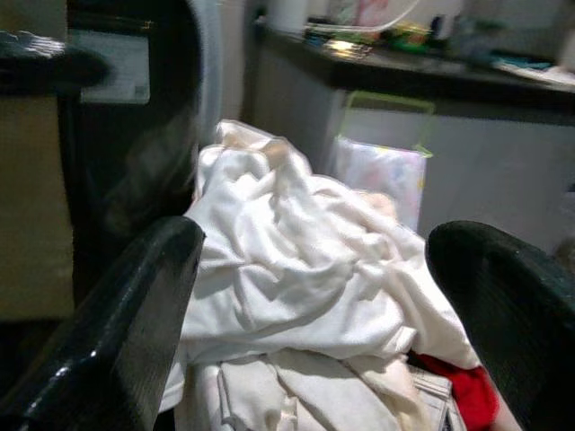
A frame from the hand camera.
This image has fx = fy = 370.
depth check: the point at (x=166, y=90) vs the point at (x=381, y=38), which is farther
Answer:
the point at (x=381, y=38)
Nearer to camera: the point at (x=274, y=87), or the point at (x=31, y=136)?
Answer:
the point at (x=31, y=136)
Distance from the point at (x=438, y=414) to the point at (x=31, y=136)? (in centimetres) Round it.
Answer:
about 45 cm
